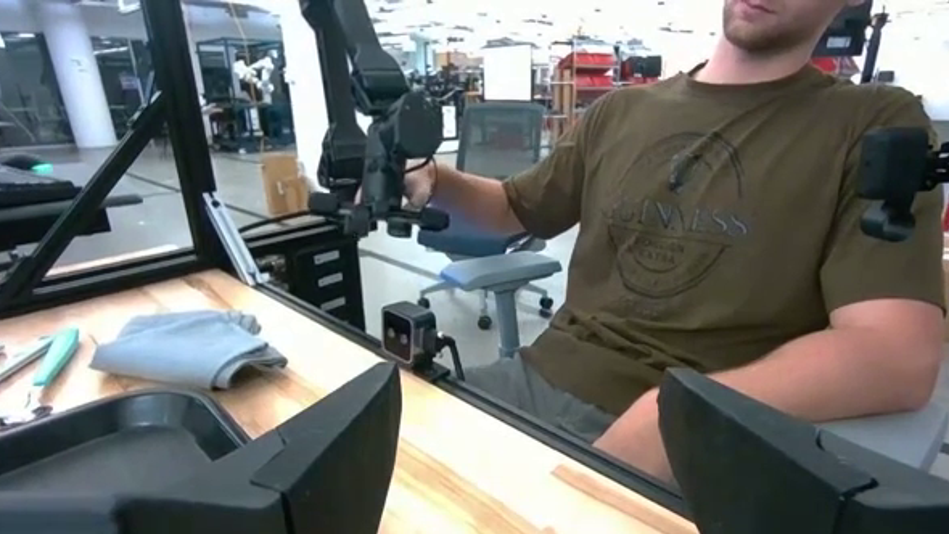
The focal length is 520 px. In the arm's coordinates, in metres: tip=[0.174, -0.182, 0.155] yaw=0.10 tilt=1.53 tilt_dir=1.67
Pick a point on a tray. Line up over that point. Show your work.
Tray: at (108, 435)
Going straight down, the gripper lands: below the picture
Error right in the picture: about -0.287 m
Error up in the picture: about 0.216 m
Picture right, in the arm's axes = (cos(yaw), sin(yaw)) = (cos(0.10), sin(0.10)) = (0.995, 0.100)
Picture up, in the arm's axes = (-sin(yaw), cos(yaw)) = (-0.100, 0.995)
Move = error right * picture right + error up * picture up = -0.287 * (0.995, 0.100) + 0.216 * (-0.100, 0.995) = (-0.307, 0.186) m
Target = tip + move = (0.174, -0.182) + (-0.307, 0.186) = (-0.133, 0.004) m
Length of the move = sqrt((-0.307)^2 + 0.186^2) = 0.359 m
Lined up before moving (within 0.02 m)? 0.359 >= 0.02, so no
